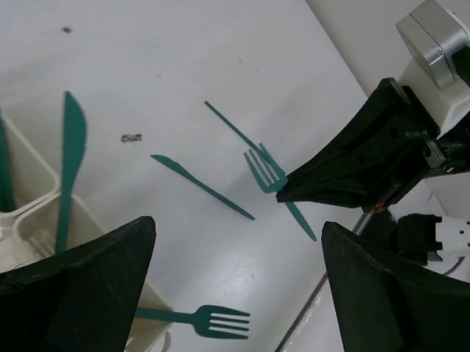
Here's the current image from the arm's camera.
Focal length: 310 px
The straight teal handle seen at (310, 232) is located 42.8 cm from the end effector's fingertips.
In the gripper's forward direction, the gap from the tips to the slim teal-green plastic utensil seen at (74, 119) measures 6.7 cm.
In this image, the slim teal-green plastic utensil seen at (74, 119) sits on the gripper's left.
